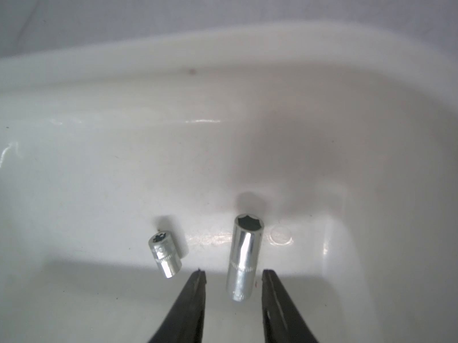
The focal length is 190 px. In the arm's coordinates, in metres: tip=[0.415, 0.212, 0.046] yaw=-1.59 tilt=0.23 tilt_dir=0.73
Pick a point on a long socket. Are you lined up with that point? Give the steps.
Long socket: at (243, 259)
Where the gripper would land: (239, 261)
Gap right in the image ~ 0.002 m
Gap up in the image ~ 0.002 m
Image right, in the arm's axes = (cos(yaw), sin(yaw)) = (cos(-1.59), sin(-1.59)) = (-0.019, -1.000)
Image up, in the arm's axes = (-sin(yaw), cos(yaw)) = (1.000, -0.019)
Move = gap right * image right + gap up * image up = 0.002 * (-0.019, -1.000) + 0.002 * (1.000, -0.019) = (0.002, -0.002) m
Goal = tip + move = (0.415, 0.212) + (0.002, -0.002) = (0.417, 0.210) m
Distance to move = sqrt(0.002**2 + (-0.002)**2) = 0.003 m
Lined up (within 0.02 m)? 0.003 < 0.02, so yes
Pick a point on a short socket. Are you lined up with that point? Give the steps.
Short socket: at (164, 255)
Where the gripper would land: (239, 261)
Gap right in the image ~ -0.051 m
Gap up in the image ~ -0.010 m, after correcting for the viewing angle (in raw pixels, the point is above the landing spot)
Image right, in the arm's axes = (cos(yaw), sin(yaw)) = (cos(-1.59), sin(-1.59)) = (-0.019, -1.000)
Image up, in the arm's axes = (-sin(yaw), cos(yaw)) = (1.000, -0.019)
Move = gap right * image right + gap up * image up = -0.051 * (-0.019, -1.000) + (-0.010) * (1.000, -0.019) = (-0.009, 0.051) m
Goal = tip + move = (0.415, 0.212) + (-0.009, 0.051) = (0.406, 0.263) m
Distance to move = sqrt((-0.009)**2 + 0.051**2) = 0.052 m
Lined up (within 0.02 m)? 0.052 >= 0.02, so no
